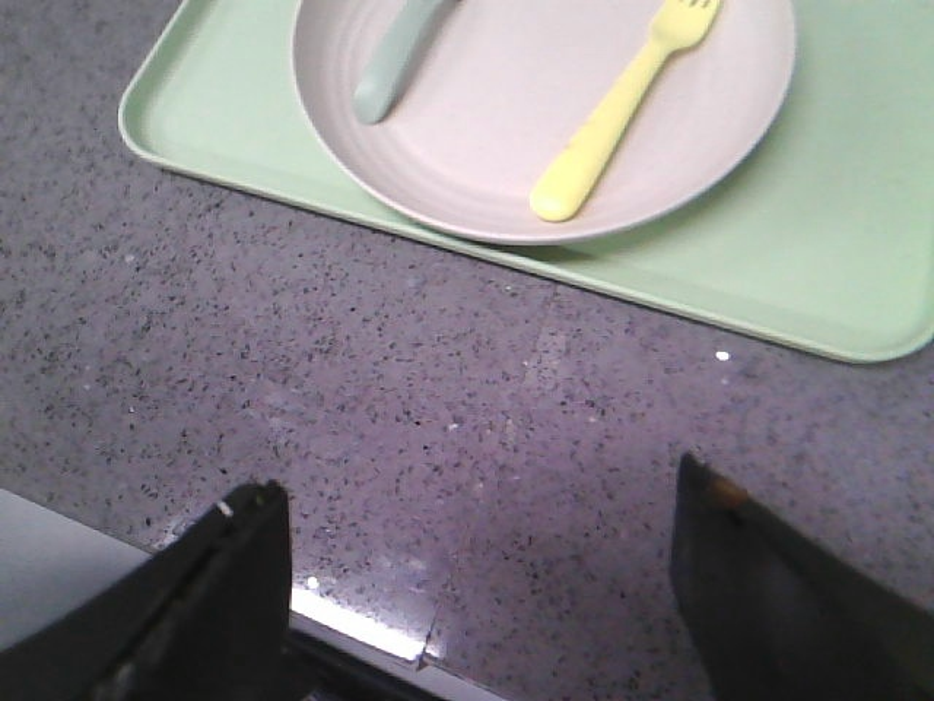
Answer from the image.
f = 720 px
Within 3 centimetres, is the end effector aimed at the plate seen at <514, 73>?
no
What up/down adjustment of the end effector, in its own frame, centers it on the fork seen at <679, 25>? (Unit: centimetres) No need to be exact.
It's 9 centimetres up in the gripper's frame.
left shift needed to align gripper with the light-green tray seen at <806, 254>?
no
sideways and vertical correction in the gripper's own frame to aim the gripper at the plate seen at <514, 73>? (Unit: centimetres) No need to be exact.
Move 2 centimetres right and 7 centimetres up.
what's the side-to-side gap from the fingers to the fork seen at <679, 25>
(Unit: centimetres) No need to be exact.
From here, 10 centimetres right.
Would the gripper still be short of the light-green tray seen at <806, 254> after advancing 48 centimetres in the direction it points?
no
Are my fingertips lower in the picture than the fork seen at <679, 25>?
Yes.
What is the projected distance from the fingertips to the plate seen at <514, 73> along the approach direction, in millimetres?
The plate seen at <514, 73>: 270 millimetres.
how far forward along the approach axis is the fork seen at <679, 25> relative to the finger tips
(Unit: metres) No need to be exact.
Roughly 0.28 metres.
